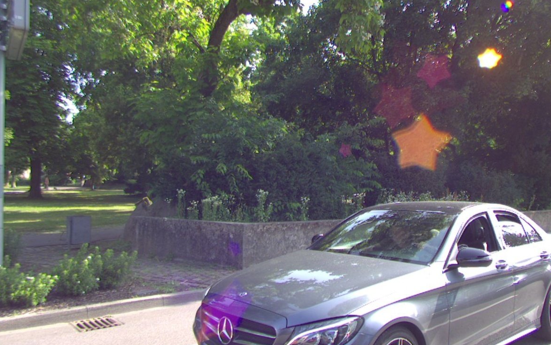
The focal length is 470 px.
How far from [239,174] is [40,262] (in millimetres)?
4051

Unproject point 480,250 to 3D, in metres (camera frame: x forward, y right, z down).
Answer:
(4.43, 1.97, 0.72)

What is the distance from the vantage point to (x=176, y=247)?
8.92m

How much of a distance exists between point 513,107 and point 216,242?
72.9 ft

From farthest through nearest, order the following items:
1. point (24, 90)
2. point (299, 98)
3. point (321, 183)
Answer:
point (24, 90) → point (299, 98) → point (321, 183)

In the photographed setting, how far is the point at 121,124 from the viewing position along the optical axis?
2311 centimetres

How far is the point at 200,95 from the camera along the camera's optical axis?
12.2 metres

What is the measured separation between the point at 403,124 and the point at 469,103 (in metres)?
2.55

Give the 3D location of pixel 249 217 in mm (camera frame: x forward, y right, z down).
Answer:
(9375, -519, 877)

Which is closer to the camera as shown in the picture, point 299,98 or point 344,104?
point 344,104

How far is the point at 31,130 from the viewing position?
32.9 m

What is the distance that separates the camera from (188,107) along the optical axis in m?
12.3

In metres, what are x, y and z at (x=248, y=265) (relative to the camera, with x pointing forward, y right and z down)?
(8.38, -0.49, 1.62)

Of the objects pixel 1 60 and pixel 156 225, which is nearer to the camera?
pixel 1 60

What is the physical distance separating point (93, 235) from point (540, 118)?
62.4 ft

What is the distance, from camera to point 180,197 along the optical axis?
9274 millimetres

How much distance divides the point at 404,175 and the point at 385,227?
29.7 ft

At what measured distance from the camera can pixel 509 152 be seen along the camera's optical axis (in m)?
21.0

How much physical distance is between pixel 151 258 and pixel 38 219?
453 inches

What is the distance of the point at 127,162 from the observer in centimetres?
2297

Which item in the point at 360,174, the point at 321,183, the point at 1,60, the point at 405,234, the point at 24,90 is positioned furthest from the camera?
the point at 24,90

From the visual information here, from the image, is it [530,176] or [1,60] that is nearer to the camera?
[1,60]

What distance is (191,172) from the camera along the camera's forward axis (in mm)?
10251
